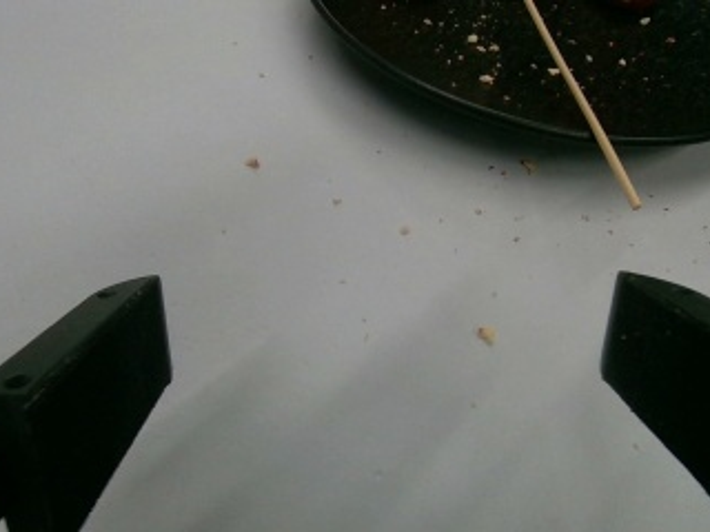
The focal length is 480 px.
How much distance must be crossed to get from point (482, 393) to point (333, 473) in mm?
44

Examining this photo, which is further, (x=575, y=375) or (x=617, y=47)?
(x=617, y=47)

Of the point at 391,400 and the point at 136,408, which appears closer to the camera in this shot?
the point at 136,408

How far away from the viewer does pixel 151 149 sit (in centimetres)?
16.1

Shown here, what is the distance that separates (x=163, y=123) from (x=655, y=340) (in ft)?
0.526

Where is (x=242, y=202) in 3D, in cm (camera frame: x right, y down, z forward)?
(-3.6, -2.0, 15.3)

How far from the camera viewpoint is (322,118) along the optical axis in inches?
7.01

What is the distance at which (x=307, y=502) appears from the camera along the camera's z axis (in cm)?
10.9

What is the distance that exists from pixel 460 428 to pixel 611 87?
146 mm

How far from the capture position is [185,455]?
111mm

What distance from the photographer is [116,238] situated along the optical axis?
0.141 metres

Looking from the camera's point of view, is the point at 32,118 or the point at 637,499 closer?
the point at 637,499

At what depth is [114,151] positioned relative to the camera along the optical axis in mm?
159

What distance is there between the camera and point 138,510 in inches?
4.08

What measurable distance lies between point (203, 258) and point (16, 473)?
0.089 metres

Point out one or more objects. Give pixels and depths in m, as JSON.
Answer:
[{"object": "board among scattered crumbs", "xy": [484, 333], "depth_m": 0.137}]

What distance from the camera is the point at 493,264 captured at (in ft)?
0.493

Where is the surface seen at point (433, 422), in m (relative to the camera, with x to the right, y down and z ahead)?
(0.020, 0.039, 0.122)
